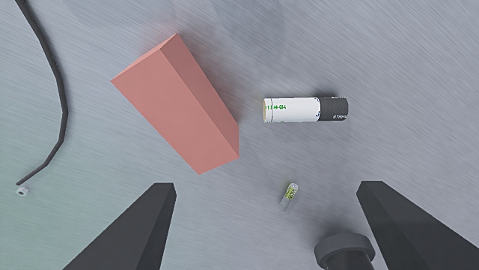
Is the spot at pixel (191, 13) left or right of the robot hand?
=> left
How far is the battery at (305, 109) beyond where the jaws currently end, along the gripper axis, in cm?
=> 10 cm
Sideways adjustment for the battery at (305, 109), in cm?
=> 4 cm right
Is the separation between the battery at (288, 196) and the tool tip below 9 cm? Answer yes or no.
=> no
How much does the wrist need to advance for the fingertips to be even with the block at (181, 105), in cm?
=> 7 cm
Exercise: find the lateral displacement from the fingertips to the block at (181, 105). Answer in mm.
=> 51 mm left
